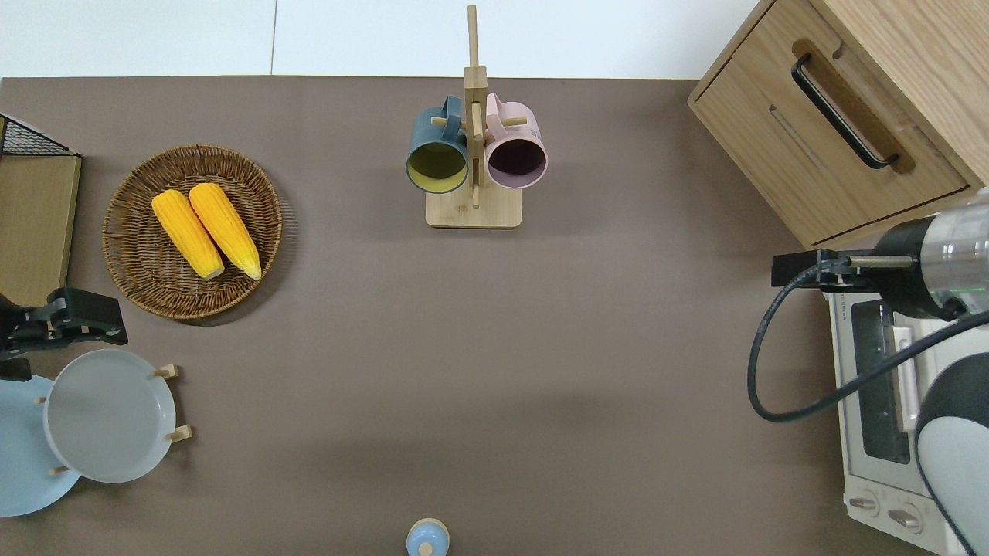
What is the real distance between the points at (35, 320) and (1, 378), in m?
0.112
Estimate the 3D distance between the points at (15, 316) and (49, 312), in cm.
2.1
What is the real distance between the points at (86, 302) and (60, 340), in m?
0.040
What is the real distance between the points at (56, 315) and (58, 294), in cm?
1.8
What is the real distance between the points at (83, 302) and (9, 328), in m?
0.050
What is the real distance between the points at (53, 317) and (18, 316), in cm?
2.3
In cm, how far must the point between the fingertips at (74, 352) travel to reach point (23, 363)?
4.4
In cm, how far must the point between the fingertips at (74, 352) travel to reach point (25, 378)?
4.4
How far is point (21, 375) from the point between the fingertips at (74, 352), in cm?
4.5
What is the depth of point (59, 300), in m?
0.428
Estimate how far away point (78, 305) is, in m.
0.438
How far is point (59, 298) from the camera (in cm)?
42.8
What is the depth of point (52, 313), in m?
0.428
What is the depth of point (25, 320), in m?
0.419
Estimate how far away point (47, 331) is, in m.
0.442
